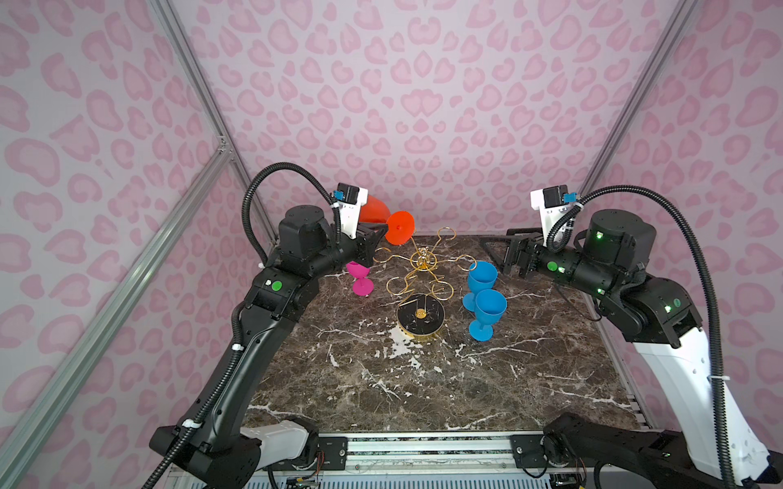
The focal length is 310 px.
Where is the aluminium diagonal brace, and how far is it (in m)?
(103, 318), 0.552 m
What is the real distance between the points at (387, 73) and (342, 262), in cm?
59.8
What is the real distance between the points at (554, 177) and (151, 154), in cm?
116.9
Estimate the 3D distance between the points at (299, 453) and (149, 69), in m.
0.900
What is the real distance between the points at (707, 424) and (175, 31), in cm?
121.5
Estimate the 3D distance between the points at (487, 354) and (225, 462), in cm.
71.7
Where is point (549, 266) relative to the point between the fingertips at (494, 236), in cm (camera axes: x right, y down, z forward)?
5.8, 5.5, -9.5
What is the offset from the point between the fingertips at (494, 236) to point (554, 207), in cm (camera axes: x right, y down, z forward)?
5.8, -3.5, -10.9
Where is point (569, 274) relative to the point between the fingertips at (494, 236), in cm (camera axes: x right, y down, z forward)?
7.8, 6.6, -11.6
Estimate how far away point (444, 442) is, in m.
0.771
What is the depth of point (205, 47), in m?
0.771
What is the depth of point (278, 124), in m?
0.920
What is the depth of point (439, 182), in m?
1.088
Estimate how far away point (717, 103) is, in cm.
66.6
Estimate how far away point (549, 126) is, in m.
0.935
